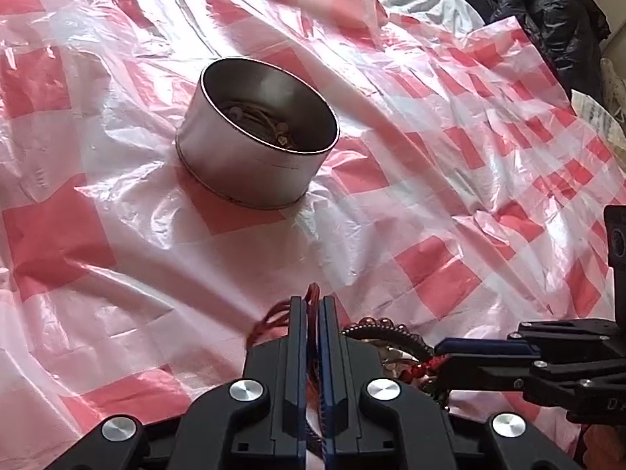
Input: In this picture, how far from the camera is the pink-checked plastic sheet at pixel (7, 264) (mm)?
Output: about 164 mm
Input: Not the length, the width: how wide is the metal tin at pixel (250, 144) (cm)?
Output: about 8.6 cm
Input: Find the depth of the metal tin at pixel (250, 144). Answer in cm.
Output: about 22.0 cm
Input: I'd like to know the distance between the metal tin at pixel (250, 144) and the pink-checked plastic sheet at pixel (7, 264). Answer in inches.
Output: about 5.7 in
